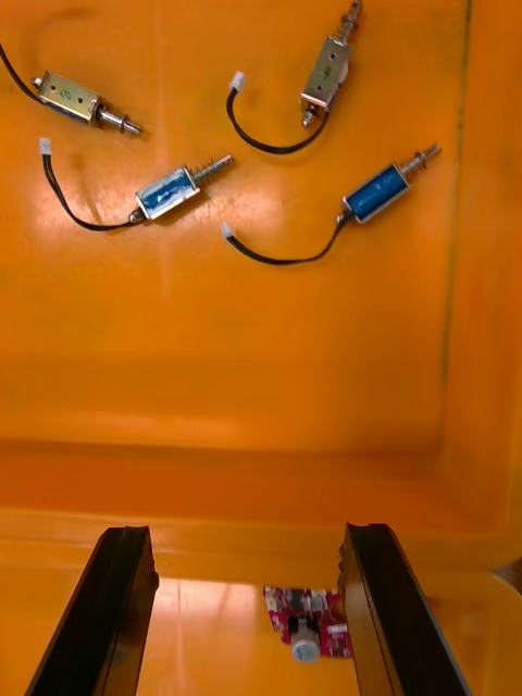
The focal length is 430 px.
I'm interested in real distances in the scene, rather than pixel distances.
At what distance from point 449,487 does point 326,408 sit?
7.2 cm

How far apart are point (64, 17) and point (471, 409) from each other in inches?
11.34

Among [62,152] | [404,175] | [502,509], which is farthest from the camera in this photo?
[62,152]

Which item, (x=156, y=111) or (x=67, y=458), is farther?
(x=67, y=458)

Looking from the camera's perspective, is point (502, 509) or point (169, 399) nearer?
point (502, 509)

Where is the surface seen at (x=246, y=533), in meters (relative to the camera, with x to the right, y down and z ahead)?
(-0.002, 0.085, 0.185)

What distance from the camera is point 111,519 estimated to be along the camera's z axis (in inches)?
7.56

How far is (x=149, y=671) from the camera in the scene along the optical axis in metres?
0.276

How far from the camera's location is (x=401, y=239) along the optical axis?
8.68 inches

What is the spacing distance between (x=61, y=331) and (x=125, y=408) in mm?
58

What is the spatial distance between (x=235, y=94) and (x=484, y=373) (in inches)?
6.88

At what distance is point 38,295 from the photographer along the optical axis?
0.802 feet

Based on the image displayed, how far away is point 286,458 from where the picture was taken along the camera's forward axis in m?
0.241

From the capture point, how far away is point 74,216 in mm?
224

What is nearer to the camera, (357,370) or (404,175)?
(404,175)

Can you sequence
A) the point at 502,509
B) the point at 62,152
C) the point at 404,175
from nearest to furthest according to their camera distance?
1. the point at 502,509
2. the point at 404,175
3. the point at 62,152

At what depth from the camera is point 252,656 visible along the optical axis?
0.875 ft

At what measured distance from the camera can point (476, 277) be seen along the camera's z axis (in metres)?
0.198

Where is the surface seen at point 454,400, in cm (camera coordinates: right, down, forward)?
(10.8, 3.4, 22.5)

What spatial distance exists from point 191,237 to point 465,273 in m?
0.141

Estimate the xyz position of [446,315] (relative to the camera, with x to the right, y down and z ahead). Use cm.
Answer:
(10.3, -1.1, 22.4)

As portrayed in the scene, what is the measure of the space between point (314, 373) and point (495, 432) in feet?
0.297

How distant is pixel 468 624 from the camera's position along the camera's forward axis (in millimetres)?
194
